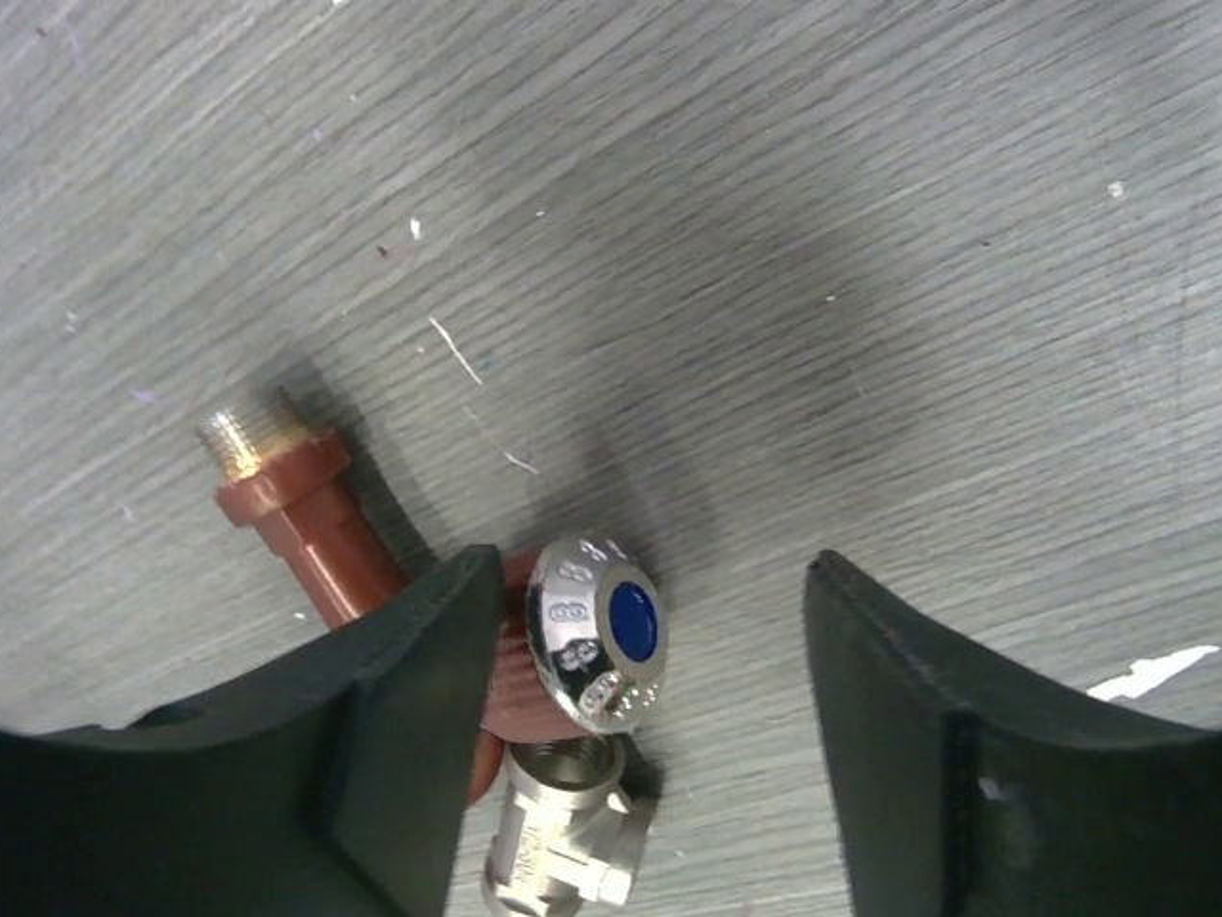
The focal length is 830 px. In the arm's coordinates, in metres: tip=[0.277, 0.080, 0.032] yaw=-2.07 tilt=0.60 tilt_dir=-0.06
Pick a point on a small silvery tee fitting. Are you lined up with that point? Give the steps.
Small silvery tee fitting: pixel (569, 841)
Where the gripper would land if lowered straight down: (679, 521)
Error right in the image ≈ -0.019 m
Error up in the image ≈ -0.071 m
Image right, in the arm's axes = (cos(yaw), sin(yaw)) = (cos(-2.07), sin(-2.07)) = (-0.479, -0.878)
Image up, in the arm's axes = (-sin(yaw), cos(yaw)) = (0.878, -0.479)
Move = error right × image right + error up × image up = -0.019 × (-0.479, -0.878) + (-0.071) × (0.878, -0.479) = (-0.053, 0.051) m
Target = tip + move = (0.277, 0.080) + (-0.053, 0.051) = (0.224, 0.131) m
Length of the move = √((-0.053)² + 0.051²) = 0.074 m
Lined up (within 0.02 m)? 0.074 ≥ 0.02, so no
